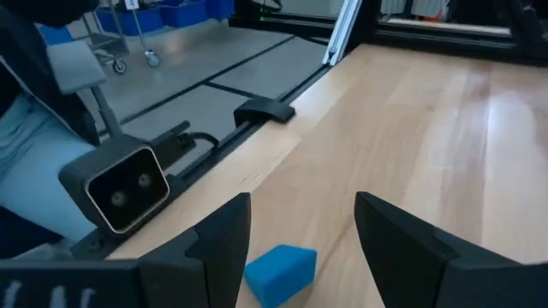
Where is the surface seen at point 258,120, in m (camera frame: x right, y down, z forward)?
(-0.017, -0.035, 0.277)

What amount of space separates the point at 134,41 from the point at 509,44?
3.03 meters

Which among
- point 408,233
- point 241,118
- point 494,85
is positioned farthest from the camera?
point 494,85

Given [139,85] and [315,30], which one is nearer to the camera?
[315,30]

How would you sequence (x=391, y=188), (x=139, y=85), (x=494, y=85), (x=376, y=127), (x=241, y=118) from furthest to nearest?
(x=139, y=85) > (x=494, y=85) > (x=241, y=118) > (x=376, y=127) > (x=391, y=188)

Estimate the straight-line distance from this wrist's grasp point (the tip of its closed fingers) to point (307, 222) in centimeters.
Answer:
7.4

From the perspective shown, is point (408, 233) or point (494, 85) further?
point (494, 85)

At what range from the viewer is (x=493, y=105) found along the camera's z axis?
28.0 cm

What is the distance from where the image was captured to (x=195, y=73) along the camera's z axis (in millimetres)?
2371

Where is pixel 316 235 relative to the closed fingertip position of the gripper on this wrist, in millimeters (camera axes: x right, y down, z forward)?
(15, 31, 61)

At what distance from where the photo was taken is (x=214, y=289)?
6.2 cm

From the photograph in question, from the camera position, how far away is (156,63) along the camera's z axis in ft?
8.52

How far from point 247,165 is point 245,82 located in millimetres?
2014

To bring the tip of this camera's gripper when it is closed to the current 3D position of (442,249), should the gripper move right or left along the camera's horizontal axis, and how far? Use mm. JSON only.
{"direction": "right", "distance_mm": 27}

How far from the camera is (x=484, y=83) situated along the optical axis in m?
0.32

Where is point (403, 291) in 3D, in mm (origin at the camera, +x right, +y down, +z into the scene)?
(34, 36, 73)

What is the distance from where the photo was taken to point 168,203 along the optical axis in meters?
0.20

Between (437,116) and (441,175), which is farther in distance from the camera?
(437,116)

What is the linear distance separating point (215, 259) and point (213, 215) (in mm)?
21

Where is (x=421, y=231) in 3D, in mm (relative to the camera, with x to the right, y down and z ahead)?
(38, 20, 70)

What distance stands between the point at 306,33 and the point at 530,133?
349 millimetres

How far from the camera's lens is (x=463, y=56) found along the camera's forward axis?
382 millimetres

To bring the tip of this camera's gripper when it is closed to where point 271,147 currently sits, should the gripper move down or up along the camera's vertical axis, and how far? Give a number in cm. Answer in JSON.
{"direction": "up", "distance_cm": 2.5}

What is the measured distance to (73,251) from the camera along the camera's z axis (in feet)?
0.55

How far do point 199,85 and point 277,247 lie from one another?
2.18 m

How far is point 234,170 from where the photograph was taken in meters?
0.22

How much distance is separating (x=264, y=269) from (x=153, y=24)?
302.3 centimetres
